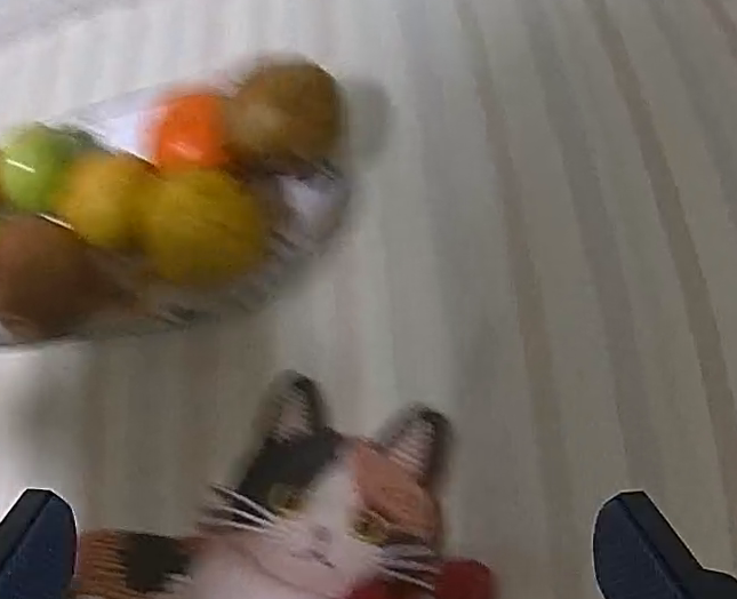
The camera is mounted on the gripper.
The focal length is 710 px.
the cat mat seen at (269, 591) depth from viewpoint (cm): 31.5
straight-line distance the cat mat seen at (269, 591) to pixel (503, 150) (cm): 26.2
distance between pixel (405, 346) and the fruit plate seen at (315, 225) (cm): 8.0
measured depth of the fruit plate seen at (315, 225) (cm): 37.2
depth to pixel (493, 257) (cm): 36.0
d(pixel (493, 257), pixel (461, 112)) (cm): 9.6
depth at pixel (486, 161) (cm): 38.3
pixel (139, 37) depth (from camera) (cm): 48.5
